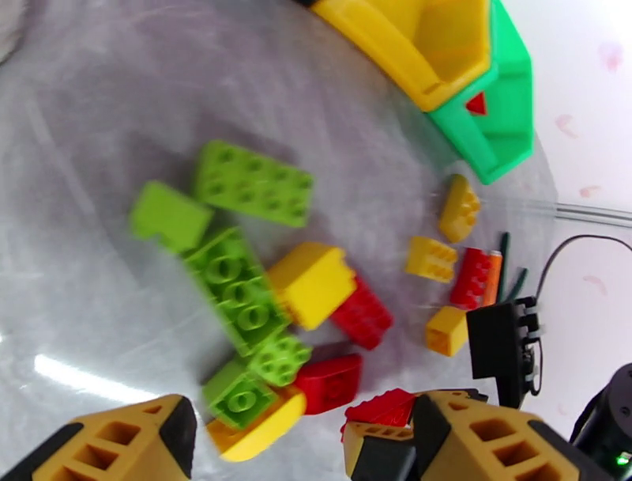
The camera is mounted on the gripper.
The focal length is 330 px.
> Is the small green brick located at (238, 179) small enough across to fit between gripper fingers set to 0.073 metres? (yes/no)
Yes
> Is the yellow brick located at (312, 279) too wide to fit between gripper fingers opened all the way to 0.074 metres? (yes/no)
No
> With respect to the picture, does the small green brick located at (238, 179) head down or up to reach the yellow brick located at (312, 279)?
Down
